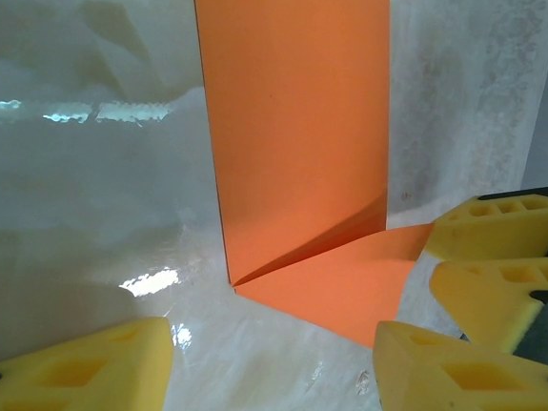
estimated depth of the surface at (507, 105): 0.360 meters
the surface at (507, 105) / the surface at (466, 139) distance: 0.126 meters
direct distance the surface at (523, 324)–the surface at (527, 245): 0.060 meters
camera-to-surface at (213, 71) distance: 0.094 meters
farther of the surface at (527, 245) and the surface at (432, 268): The surface at (432, 268)
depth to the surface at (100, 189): 0.080 meters
